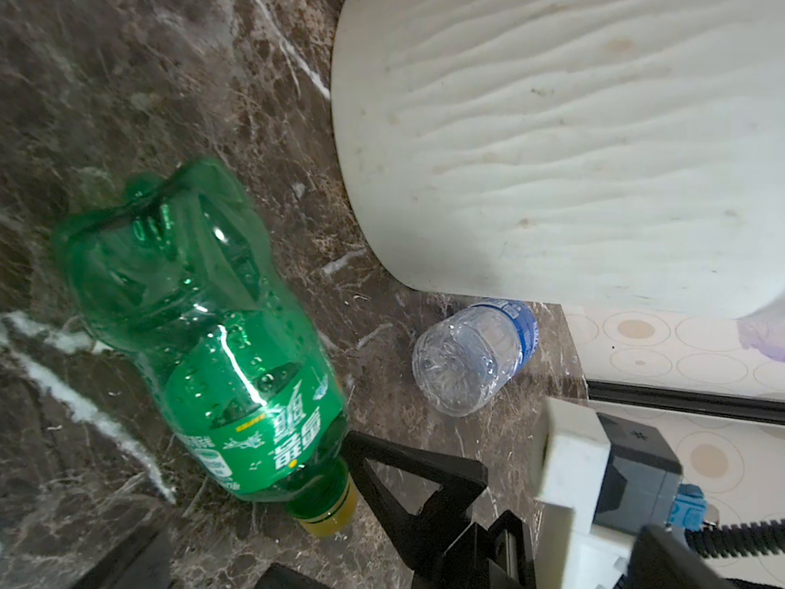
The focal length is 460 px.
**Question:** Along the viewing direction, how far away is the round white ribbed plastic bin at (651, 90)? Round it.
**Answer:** About 0.17 m

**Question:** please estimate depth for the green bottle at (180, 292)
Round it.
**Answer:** About 0.13 m

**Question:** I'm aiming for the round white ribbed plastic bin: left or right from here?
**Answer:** Right

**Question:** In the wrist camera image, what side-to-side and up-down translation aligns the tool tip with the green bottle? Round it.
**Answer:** Left 0.06 m, up 0.03 m

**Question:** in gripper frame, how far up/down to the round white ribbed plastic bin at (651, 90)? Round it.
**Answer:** Up 0.07 m

